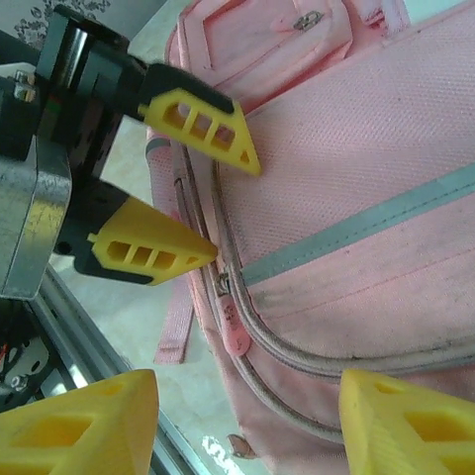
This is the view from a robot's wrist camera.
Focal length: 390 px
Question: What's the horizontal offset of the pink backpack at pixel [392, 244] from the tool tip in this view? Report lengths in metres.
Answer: 0.057 metres to the right.

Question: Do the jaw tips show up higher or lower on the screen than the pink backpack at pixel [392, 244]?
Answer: Lower.

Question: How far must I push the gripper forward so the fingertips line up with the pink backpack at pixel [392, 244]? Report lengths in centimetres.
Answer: 6.8 centimetres.

